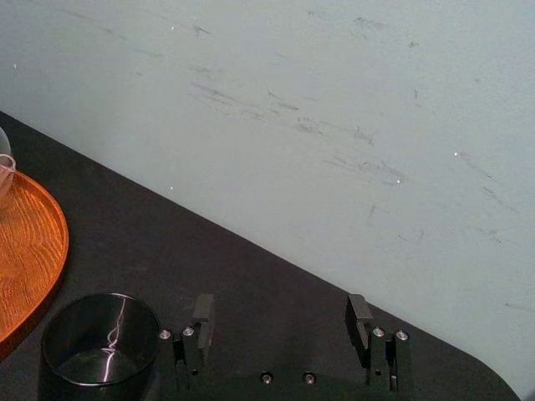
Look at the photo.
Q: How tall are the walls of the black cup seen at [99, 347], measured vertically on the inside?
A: About 0.055 m
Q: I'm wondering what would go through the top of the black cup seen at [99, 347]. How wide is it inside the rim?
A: About 0.062 m
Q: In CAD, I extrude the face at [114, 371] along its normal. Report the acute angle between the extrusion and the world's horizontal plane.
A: About 86°
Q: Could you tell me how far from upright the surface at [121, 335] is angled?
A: About 2°
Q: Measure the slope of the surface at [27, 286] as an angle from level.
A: About 1°
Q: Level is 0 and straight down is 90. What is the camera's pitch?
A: About 25°
